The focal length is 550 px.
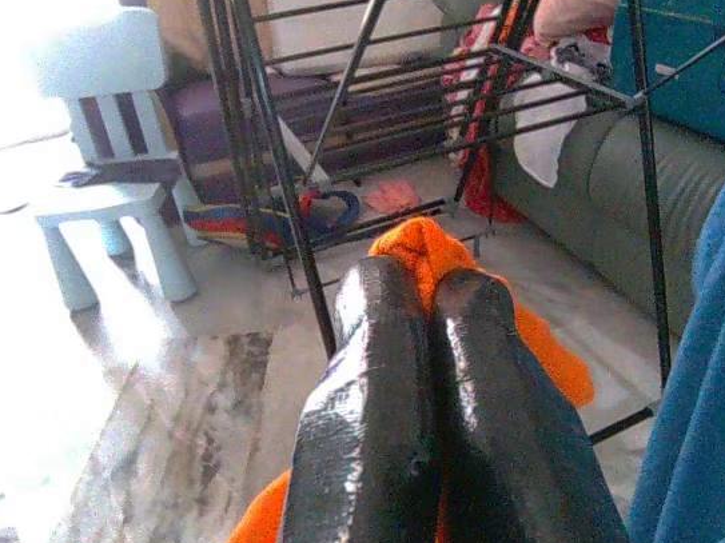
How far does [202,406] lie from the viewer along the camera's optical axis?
1.028 metres

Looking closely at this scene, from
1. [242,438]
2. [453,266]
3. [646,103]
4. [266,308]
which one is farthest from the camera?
[266,308]

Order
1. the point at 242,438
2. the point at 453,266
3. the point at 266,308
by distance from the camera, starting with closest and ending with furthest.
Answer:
the point at 453,266 → the point at 242,438 → the point at 266,308

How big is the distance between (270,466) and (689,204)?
0.782 meters

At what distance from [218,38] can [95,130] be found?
0.631m

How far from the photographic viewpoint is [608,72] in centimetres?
97.8

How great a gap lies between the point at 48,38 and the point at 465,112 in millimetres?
895

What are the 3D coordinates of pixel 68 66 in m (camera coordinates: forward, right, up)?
(1.186, -0.635, 0.445)

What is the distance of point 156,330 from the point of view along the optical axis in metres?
1.212

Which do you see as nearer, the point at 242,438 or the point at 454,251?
the point at 454,251

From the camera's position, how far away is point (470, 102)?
3.289 ft

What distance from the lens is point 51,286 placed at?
1.401 m

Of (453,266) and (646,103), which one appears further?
(646,103)

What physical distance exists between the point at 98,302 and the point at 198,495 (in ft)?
2.083

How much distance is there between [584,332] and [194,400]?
0.757 meters

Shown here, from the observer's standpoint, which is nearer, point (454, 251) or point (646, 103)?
point (454, 251)

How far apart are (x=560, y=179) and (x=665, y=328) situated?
0.366m

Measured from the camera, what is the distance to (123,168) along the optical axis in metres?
1.270

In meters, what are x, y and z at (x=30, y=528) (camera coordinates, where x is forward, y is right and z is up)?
(0.879, -0.518, -0.402)

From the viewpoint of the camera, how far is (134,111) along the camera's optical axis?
4.118ft

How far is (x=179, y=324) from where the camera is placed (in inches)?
48.00

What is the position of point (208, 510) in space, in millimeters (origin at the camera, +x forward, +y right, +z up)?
(862, -238, -371)

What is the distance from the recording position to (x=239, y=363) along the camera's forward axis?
1.103m
